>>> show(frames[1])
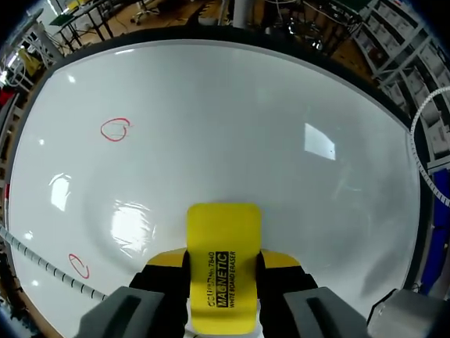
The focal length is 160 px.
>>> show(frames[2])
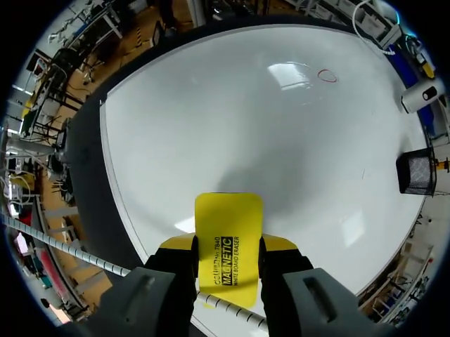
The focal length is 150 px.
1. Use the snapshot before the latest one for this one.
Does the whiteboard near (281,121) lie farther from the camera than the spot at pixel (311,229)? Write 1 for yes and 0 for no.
1
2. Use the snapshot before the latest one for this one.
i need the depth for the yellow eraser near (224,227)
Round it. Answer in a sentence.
From the lens, the yellow eraser near (224,227) is about 10 cm away.
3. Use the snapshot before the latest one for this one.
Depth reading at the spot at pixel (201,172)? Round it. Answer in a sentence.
Seen from the camera, the spot at pixel (201,172) lies at a depth of 14 cm.
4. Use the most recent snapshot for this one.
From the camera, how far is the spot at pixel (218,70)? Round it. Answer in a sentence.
The estimated depth of the spot at pixel (218,70) from the camera is 17 cm.
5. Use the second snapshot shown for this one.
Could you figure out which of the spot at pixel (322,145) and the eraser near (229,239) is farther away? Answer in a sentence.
Of the spot at pixel (322,145) and the eraser near (229,239), the one sitting further away is the spot at pixel (322,145).
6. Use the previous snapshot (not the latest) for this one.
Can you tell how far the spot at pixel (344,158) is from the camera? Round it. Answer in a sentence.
The distance from the camera to the spot at pixel (344,158) is 14 cm.
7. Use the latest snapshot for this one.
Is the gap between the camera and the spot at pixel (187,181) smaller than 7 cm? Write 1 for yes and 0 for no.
0
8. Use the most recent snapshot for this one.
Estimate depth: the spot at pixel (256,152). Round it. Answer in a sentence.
The camera sees the spot at pixel (256,152) at a depth of 16 cm.
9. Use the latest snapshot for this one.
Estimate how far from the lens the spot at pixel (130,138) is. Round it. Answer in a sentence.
In camera coordinates, the spot at pixel (130,138) has a depth of 17 cm.
